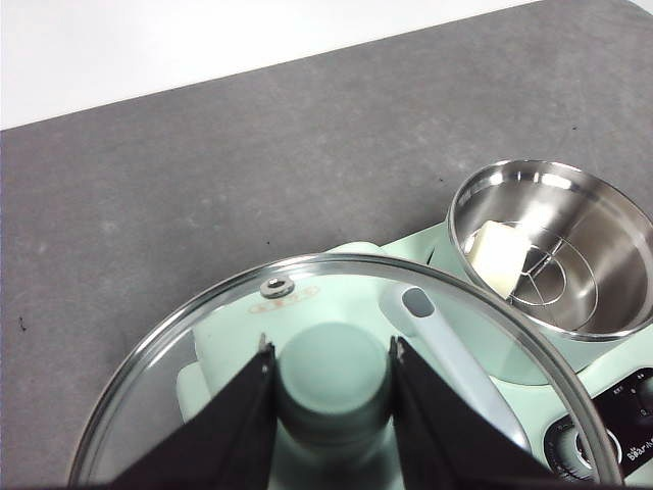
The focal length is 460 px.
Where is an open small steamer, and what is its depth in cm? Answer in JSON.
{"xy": [612, 306], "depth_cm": 36.5}
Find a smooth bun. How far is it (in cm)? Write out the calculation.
Location: (497, 257)
Edge pixels: (470, 248), (522, 265)
Size in the image = √((522 − 470)² + (265 − 248)²) = 55 px
Real size ≈ 4.0 cm
Distance = focal length × real size ÷ size in the image = 460 × 4.0 ÷ 55 = 33.5 cm
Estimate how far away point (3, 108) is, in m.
0.533
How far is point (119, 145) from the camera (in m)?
0.551
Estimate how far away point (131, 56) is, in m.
0.559
